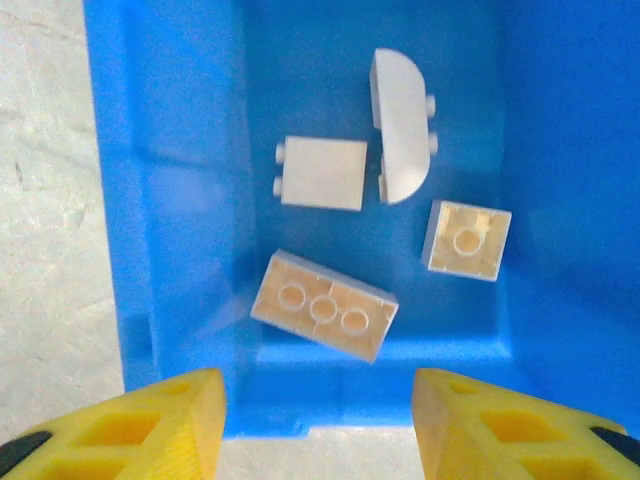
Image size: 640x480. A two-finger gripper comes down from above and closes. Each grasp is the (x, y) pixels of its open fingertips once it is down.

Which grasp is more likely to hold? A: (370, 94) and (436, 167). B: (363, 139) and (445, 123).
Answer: B

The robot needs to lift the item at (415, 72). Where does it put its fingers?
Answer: [[354, 136], [453, 124]]

